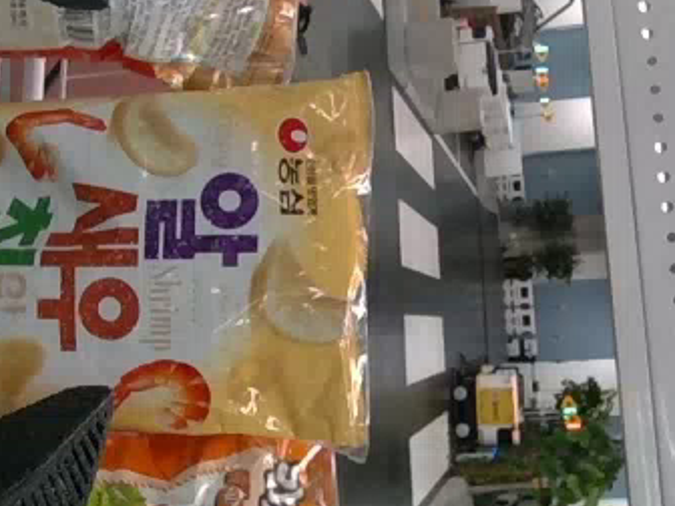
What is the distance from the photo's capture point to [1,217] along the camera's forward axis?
1.331 ft

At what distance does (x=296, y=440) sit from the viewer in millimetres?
413

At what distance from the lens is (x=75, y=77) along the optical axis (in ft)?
1.70

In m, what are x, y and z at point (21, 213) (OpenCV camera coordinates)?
(-0.154, -0.020, 0.404)

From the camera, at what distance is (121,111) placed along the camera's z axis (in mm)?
406

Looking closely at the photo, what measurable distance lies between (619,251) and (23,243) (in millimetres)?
294

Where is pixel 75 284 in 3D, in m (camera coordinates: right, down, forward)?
(-0.121, 0.014, 0.385)

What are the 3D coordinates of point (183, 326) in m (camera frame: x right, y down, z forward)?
(-0.070, 0.034, 0.382)

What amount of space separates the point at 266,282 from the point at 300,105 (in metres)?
0.09

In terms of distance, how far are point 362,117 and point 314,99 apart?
0.086 ft

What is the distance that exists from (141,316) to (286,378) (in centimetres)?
7.3

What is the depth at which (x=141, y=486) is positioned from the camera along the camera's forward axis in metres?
0.38

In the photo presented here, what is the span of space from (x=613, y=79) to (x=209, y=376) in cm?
25.6

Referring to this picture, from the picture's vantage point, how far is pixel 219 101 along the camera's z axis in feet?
1.32

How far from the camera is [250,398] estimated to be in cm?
38.9

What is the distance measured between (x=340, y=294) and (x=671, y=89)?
0.669ft

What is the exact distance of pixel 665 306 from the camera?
1.270 ft

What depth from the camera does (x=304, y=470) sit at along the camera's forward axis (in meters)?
0.41
